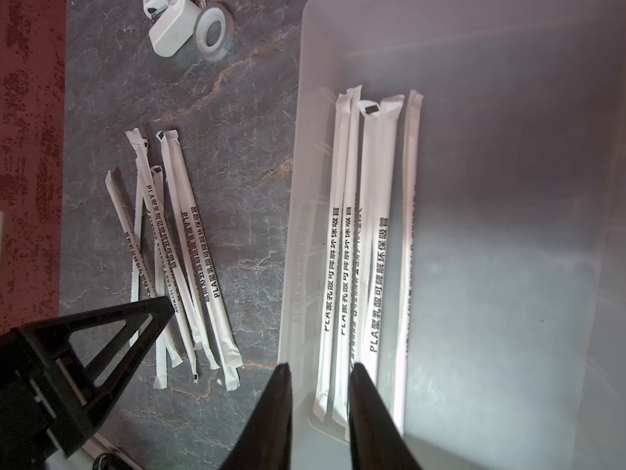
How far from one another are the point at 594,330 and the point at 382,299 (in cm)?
11.7

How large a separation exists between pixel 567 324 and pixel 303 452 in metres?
0.208

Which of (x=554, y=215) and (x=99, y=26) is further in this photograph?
(x=99, y=26)

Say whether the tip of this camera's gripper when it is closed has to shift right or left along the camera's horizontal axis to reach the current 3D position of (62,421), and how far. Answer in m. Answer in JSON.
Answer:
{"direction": "left", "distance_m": 0.140}

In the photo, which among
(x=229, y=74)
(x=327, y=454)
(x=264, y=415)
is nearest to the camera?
(x=264, y=415)

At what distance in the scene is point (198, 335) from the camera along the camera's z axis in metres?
0.282

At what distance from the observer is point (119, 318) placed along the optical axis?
18.2 centimetres

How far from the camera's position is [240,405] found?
0.264 m

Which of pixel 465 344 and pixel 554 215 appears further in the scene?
pixel 465 344

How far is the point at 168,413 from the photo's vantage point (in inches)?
12.31

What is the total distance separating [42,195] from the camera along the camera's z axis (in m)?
0.432

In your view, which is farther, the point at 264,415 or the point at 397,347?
the point at 397,347

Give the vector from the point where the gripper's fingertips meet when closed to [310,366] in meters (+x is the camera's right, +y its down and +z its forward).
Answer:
(-0.004, 0.050, 0.120)

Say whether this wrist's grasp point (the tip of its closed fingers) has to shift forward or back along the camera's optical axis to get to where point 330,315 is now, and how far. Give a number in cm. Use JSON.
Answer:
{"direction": "forward", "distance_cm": 11.0}

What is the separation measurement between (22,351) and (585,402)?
31.6 centimetres

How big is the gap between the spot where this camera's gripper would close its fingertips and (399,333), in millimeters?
112

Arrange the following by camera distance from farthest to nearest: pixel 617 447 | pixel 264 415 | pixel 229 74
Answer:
pixel 229 74, pixel 617 447, pixel 264 415

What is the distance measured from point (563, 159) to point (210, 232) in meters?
0.282

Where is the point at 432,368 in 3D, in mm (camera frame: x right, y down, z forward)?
(83, 86, 182)

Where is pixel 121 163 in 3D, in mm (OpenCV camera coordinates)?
(-243, -85, 337)

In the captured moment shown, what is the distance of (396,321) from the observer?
191 millimetres

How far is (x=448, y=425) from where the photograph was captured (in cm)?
17.9

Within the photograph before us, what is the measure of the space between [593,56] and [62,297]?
0.628 meters

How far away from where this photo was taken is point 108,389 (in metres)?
0.165

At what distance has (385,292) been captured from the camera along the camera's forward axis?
0.635 ft

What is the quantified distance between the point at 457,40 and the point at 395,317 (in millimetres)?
177

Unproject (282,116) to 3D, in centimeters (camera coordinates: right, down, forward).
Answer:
(-2.7, -9.7, 23.1)
